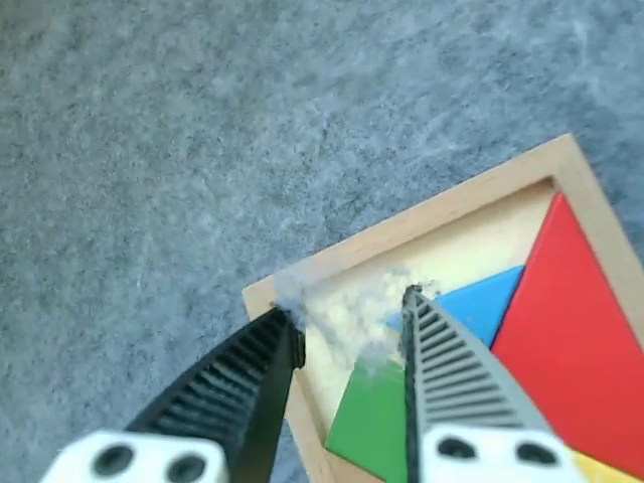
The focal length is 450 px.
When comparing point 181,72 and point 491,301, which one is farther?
point 181,72

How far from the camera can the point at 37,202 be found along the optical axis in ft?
0.705

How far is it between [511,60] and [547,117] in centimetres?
2.3

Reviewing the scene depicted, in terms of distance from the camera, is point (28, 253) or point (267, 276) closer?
point (267, 276)

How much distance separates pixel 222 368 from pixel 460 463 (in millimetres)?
52

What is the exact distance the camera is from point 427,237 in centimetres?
15.2

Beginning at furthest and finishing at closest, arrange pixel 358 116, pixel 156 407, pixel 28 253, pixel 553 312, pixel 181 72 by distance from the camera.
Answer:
pixel 28 253 > pixel 181 72 > pixel 358 116 > pixel 553 312 > pixel 156 407

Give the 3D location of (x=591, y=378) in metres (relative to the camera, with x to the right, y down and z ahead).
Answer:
(0.076, 0.039, 0.129)

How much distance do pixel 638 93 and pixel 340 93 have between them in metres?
0.095

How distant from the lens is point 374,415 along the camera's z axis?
147 mm

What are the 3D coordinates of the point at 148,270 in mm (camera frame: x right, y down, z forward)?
(-73, 12, 192)

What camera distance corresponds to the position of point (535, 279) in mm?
135

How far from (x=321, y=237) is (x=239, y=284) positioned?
3.8cm

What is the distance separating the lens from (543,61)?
148 mm

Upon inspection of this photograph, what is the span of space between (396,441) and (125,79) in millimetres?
184

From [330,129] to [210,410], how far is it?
0.370 feet

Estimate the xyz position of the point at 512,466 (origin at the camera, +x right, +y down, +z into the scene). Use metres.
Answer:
(0.029, 0.034, 0.070)

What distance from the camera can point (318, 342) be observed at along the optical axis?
0.163 meters

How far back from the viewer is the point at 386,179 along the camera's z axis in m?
0.162

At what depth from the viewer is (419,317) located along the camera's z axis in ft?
0.387

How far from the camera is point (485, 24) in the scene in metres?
0.154

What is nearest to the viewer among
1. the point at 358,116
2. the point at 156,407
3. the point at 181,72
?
the point at 156,407

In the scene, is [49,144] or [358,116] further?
[49,144]
